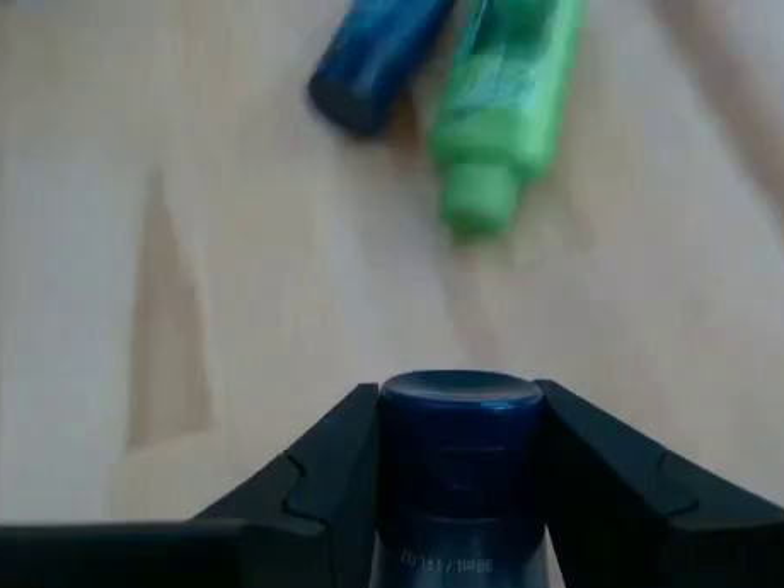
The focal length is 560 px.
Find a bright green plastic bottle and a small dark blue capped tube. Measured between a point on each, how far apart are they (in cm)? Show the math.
Bright green plastic bottle: pixel (507, 103), depth: about 16.2 cm
Small dark blue capped tube: pixel (461, 447), depth: about 8.6 cm
Gap across the image: about 8.4 cm
Depth gap = 16.2 - 8.6 = 7.6 cm
Total distance = sqrt(gap across the image^2 + depth gap^2) = sqrt(8.4^2 + 7.6^2) = 11.3 cm
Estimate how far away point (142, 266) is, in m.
0.200
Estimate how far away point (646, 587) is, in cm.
6.3
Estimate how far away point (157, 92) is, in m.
0.226
